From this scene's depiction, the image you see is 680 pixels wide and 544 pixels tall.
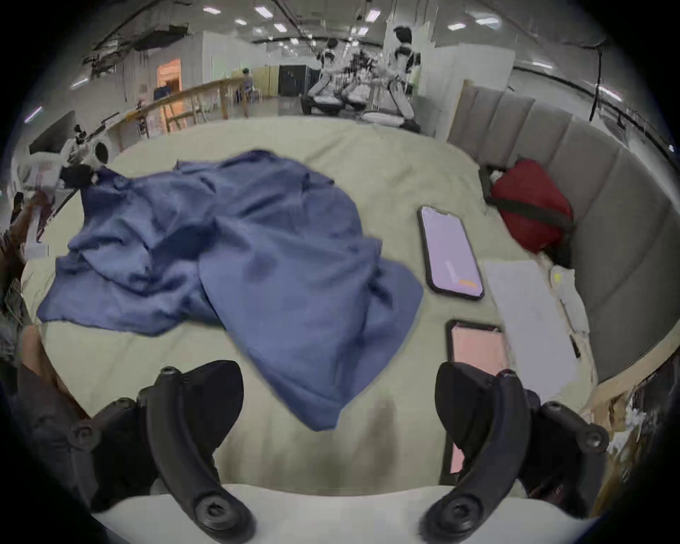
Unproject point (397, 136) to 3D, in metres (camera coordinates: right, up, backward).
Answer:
(0.217, 0.511, -0.627)

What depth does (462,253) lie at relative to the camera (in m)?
0.23

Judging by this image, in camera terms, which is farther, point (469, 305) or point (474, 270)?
point (474, 270)

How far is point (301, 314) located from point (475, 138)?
2.876ft

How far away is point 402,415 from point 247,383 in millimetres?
119

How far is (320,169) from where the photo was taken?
344mm

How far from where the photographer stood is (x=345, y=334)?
0.14m

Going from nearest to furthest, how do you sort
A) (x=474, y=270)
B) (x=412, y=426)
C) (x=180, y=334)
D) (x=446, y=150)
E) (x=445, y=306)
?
(x=412, y=426), (x=180, y=334), (x=445, y=306), (x=474, y=270), (x=446, y=150)

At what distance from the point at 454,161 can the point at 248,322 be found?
2.305ft

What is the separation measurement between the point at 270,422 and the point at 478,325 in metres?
0.21

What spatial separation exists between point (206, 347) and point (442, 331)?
209mm

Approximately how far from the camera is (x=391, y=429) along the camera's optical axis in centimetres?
11.4

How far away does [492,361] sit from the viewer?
0.477ft

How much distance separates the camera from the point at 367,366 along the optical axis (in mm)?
144

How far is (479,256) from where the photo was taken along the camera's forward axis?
23.9cm

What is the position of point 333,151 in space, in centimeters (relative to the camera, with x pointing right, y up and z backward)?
(-1.6, 28.7, -42.1)

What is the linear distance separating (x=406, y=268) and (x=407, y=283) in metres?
0.02

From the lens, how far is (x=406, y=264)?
0.22 m

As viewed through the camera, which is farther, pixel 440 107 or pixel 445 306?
pixel 440 107

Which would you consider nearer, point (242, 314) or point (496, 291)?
point (242, 314)

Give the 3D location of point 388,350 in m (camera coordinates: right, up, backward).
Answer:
(0.040, -0.064, -0.153)

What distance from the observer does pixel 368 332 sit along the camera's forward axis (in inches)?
6.12

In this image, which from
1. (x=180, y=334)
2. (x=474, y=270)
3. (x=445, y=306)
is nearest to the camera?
(x=180, y=334)
